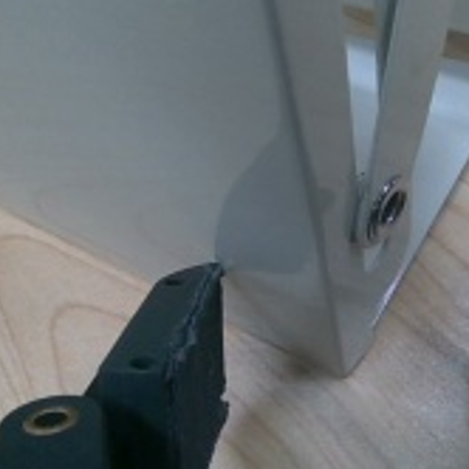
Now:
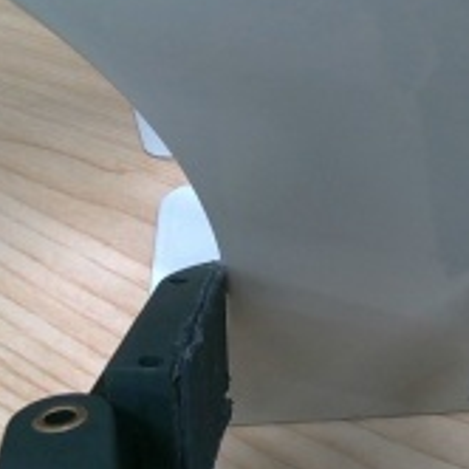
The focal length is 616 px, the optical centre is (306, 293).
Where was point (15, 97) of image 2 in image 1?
out of view
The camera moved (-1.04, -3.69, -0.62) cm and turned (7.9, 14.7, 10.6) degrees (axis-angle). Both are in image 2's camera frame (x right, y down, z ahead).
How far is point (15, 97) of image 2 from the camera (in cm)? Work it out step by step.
In image 1: out of view, so can't triangulate
Depth ≈ 23.3 cm
